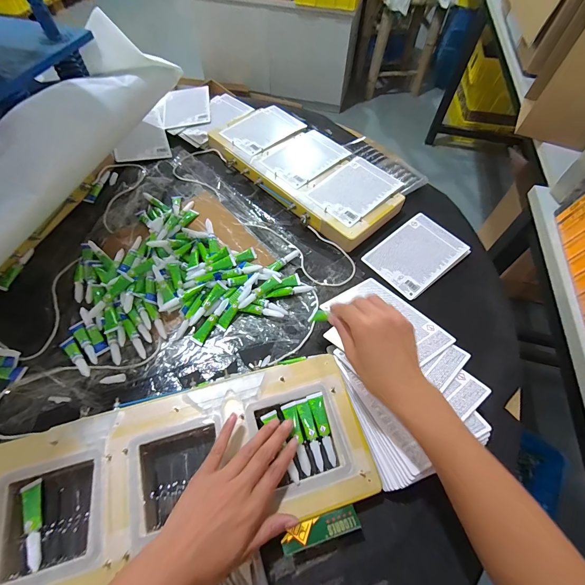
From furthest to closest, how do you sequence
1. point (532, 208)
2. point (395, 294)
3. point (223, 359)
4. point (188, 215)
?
point (532, 208), point (188, 215), point (395, 294), point (223, 359)

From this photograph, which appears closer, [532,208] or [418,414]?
[418,414]

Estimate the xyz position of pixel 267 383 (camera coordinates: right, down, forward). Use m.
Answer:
(-0.033, 0.118, 0.398)

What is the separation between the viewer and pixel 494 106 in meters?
1.866

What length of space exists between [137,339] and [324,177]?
446 millimetres

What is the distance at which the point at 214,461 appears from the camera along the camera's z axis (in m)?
0.319

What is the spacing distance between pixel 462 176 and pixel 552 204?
4.705ft

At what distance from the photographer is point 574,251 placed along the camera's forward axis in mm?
553

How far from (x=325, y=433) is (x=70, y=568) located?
0.282 m

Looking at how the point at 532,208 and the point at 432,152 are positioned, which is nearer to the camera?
the point at 532,208

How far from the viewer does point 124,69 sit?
0.534 meters

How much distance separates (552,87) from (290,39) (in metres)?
1.759

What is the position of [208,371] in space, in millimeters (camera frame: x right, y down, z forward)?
(-122, 114, 442)

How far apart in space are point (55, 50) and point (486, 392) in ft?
2.487

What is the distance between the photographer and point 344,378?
15.94 inches

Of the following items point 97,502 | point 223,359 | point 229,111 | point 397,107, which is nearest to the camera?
point 97,502

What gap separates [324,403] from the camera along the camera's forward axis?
38.6 centimetres

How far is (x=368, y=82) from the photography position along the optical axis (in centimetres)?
229.5

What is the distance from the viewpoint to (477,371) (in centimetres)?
45.5

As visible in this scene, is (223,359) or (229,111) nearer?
(223,359)

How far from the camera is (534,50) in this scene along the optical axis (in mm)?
901

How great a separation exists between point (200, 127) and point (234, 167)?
0.544ft

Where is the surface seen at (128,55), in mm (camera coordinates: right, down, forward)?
(-281, -406, 524)
